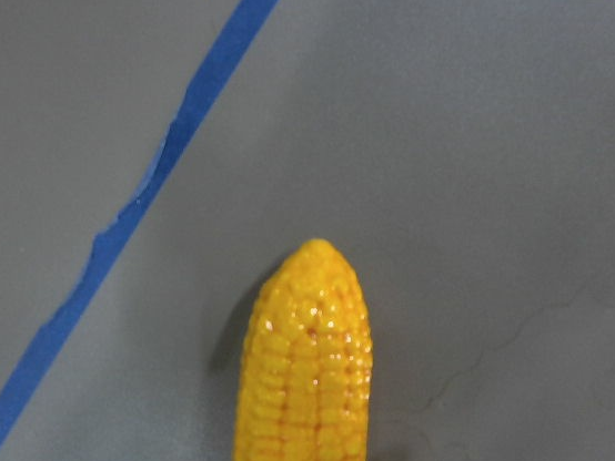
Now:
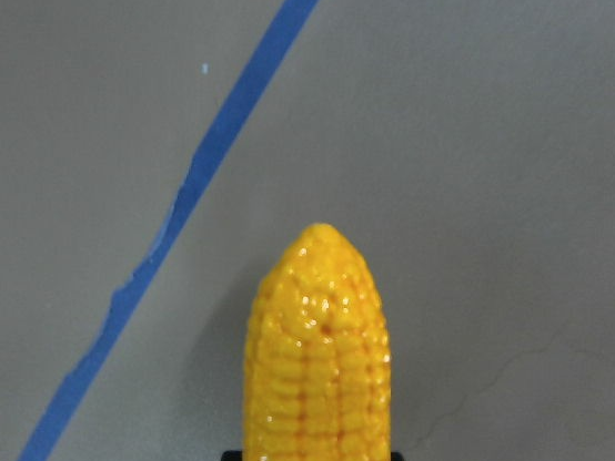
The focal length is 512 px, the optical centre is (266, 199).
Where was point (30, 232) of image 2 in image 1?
[4, 167]
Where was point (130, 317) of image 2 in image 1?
[114, 263]
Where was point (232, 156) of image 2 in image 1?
[230, 88]
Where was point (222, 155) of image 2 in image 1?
[219, 87]
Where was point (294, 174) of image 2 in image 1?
[298, 109]
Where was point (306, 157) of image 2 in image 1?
[312, 91]
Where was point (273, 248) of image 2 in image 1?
[272, 191]
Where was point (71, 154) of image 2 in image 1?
[52, 82]
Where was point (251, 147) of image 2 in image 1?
[251, 79]
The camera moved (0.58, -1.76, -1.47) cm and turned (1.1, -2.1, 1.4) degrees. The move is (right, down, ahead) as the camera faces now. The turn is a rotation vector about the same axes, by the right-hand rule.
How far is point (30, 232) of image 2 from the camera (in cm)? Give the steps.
Same point in image 1: (4, 167)
Lens distortion: small
With the camera's turn undone = (4, 167) rotated by (-1.1, 2.1, -1.4) degrees = (27, 183)
Shift in y = 183 - 232 = -49 px
Pixels from centre = 183 - 199 = -16 px
Depth = (focal length * move down - pixels from centre * move ahead) / shift = (512 * (-1.76) - (-16) * (-1.47)) / (-49) = (-901.12 - 23.52) / (-49) = -924.64 / (-49) = 18.9 cm
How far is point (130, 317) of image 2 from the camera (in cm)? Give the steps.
Same point in image 1: (114, 263)
Lens distortion: small
With the camera's turn undone = (114, 263) rotated by (-1.1, 2.1, -1.4) degrees = (136, 276)
Shift in y = 276 - 317 = -41 px
Pixels from centre = 276 - 199 = 77 px
Depth = (focal length * move down - pixels from centre * move ahead) / shift = (512 * (-1.76) - 77 * (-1.47)) / (-41) = (-901.12 - (-113.19)) / (-41) = -787.93 / (-41) = 19.2 cm
